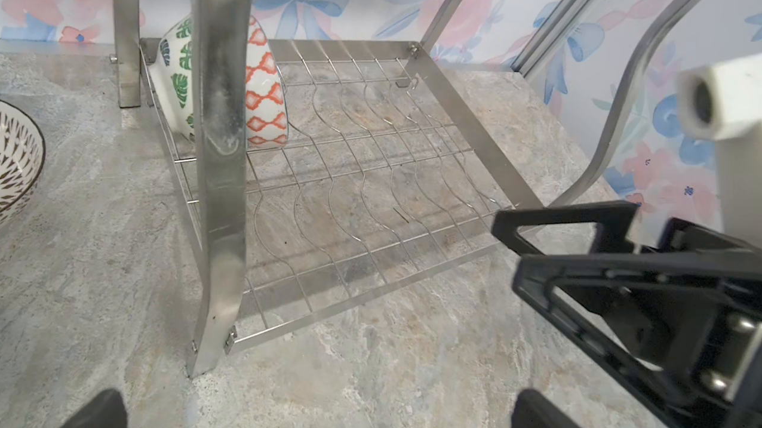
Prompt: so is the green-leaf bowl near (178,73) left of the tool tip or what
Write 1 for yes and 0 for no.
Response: 1

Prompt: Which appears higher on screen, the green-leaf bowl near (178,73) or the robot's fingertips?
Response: the green-leaf bowl near (178,73)

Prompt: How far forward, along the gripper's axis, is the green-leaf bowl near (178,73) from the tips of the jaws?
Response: 0.246 m

